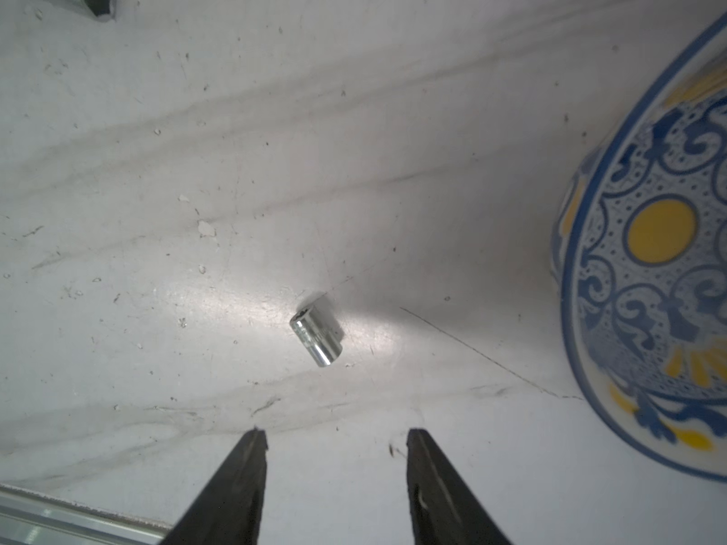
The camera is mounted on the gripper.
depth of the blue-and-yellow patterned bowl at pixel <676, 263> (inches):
5
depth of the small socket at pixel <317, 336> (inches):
5
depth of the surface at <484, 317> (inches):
6
